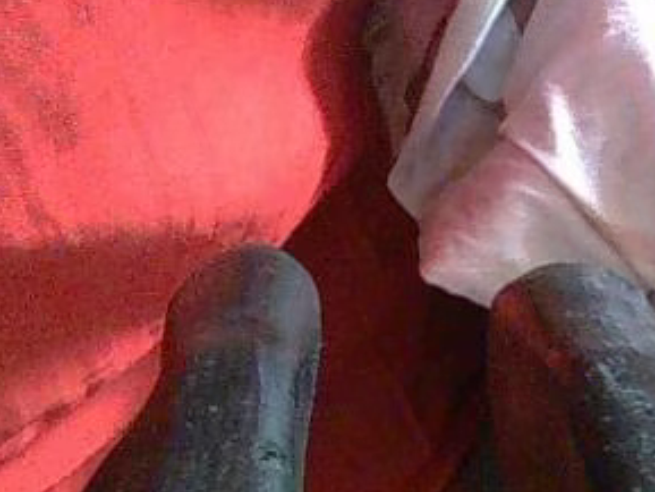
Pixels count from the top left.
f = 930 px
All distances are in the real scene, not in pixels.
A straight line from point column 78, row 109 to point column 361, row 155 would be 8 in long.
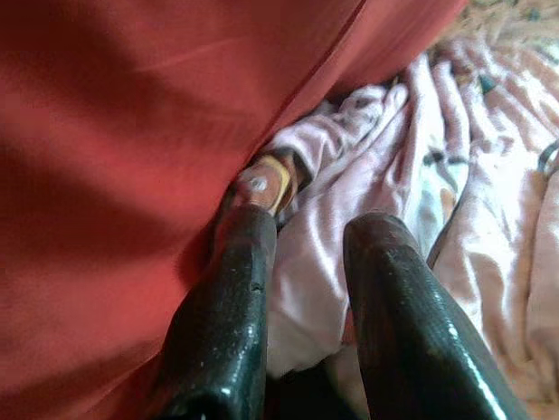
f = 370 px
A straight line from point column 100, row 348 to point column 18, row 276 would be 3 in long.
